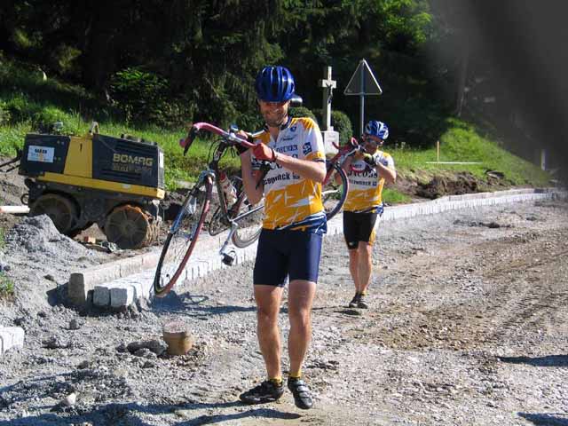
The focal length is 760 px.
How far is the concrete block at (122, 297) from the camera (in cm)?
657.4
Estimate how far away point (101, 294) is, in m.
6.617
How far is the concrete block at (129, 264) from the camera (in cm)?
767.2
